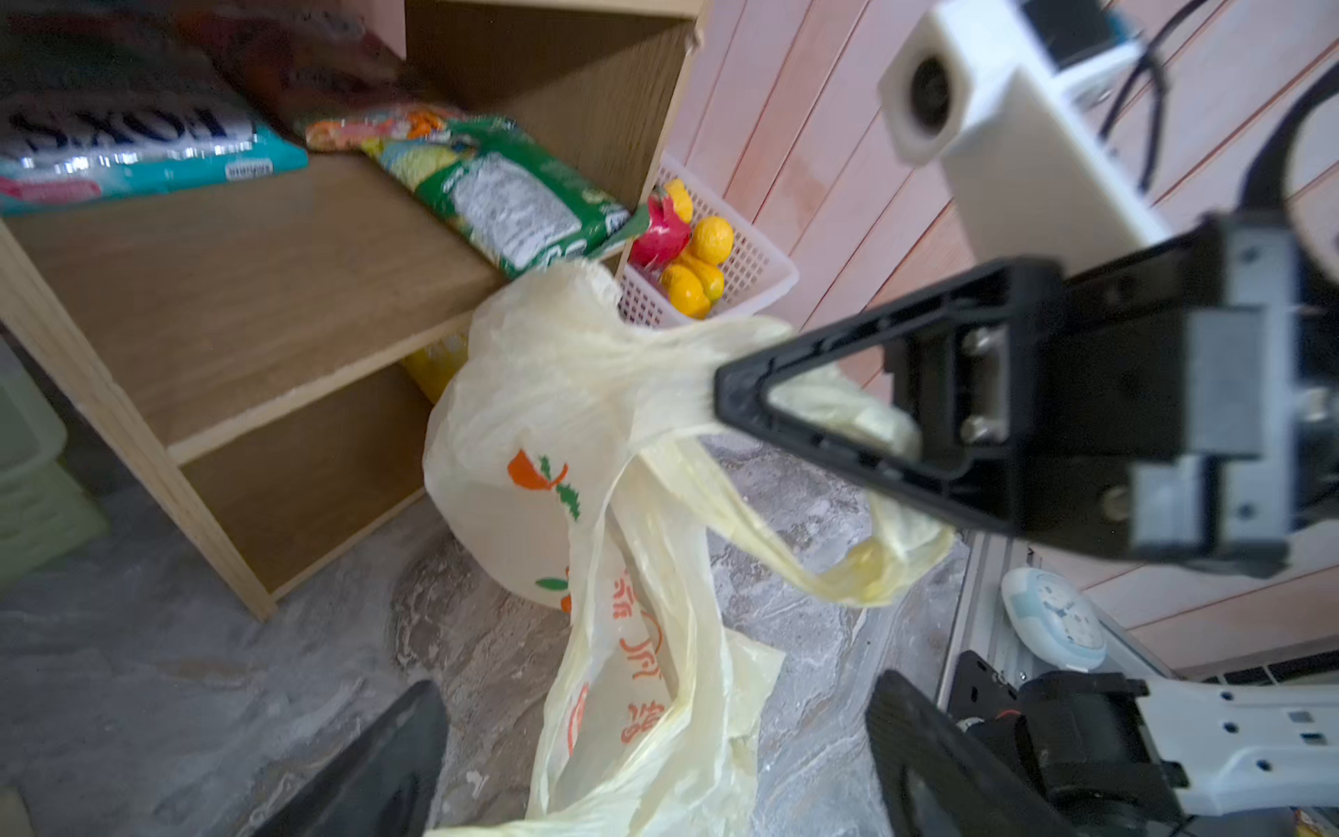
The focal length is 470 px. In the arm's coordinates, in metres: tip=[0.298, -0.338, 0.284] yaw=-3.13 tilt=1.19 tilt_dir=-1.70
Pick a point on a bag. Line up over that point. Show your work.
Bag: at (579, 489)
Where the gripper would land: (514, 807)
Offset right in the picture ≈ -0.012 m, ignoring height (the point only appears right of the landing spot because of the viewpoint)
Offset up in the picture ≈ 0.075 m
Picture right, in the arm's axes = (cos(yaw), sin(yaw)) = (cos(-3.13), sin(-3.13)) = (-1.000, -0.012)
Picture up, in the arm's axes = (-sin(yaw), cos(yaw)) = (0.012, -1.000)
Move = offset right × picture right + offset up × picture up = -0.012 × (-1.000, -0.012) + 0.075 × (0.012, -1.000) = (0.013, -0.075) m
Target = tip + move = (0.298, -0.338) + (0.013, -0.075) = (0.311, -0.413) m
Length of the move = √(0.013² + (-0.075)²) = 0.076 m
Lined up to begin with (within 0.02 m)? 0.076 ≥ 0.02, so no
